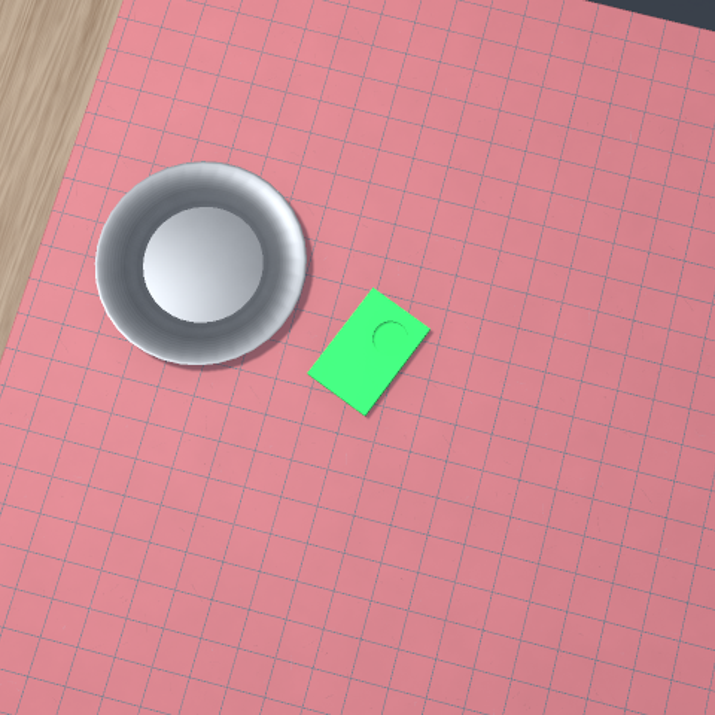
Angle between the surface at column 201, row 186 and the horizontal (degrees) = 12
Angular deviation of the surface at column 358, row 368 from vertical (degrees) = 90
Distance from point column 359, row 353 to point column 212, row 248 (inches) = 7.5
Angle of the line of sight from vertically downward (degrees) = 11
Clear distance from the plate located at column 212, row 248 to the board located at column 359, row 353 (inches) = 1.9
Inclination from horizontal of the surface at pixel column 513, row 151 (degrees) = 0
